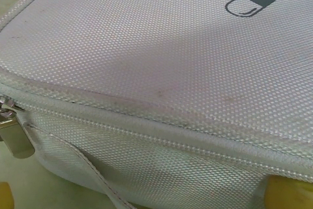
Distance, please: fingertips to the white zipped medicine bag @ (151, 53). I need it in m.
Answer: 0.056 m
